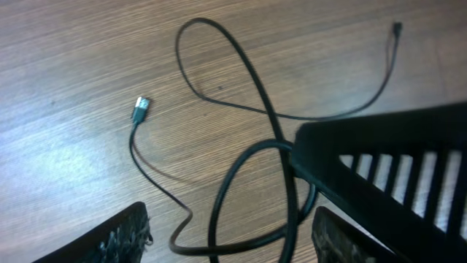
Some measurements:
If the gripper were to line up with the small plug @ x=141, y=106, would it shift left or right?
left
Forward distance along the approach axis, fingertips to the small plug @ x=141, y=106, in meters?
0.206
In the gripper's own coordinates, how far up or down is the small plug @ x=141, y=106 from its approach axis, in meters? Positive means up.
-0.028
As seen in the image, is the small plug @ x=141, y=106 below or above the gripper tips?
above
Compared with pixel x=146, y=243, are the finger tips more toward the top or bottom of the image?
top
